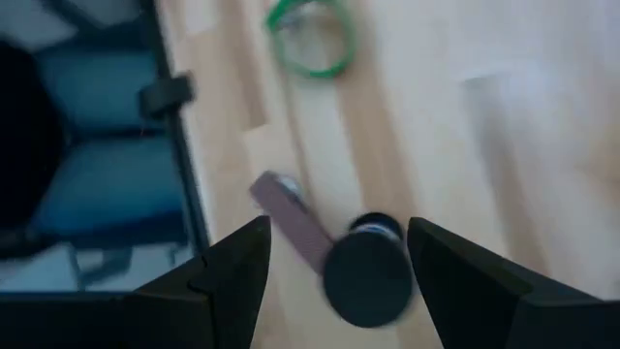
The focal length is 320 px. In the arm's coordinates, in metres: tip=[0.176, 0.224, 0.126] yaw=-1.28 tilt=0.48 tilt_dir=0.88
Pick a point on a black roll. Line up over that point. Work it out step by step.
Black roll: at (368, 276)
Going straight down, the gripper lands at: (374, 205)
Gap right in the picture ≈ 0.006 m
Gap up in the picture ≈ -0.027 m
Picture right, in the arm's axes = (cos(yaw), sin(yaw)) = (cos(-1.28), sin(-1.28)) = (0.287, -0.958)
Picture up, in the arm's axes = (-sin(yaw), cos(yaw)) = (0.958, 0.287)
Move = gap right · picture right + gap up · picture up = 0.006 · (0.287, -0.958) + (-0.027) · (0.958, 0.287) = (-0.024, -0.013) m
New position = tip + move = (0.176, 0.224) + (-0.024, -0.013) = (0.152, 0.211) m
Length of the move = √((-0.024)² + (-0.013)²) = 0.027 m
Already lined up (within 0.02 m)? 0.027 ≥ 0.02, so no
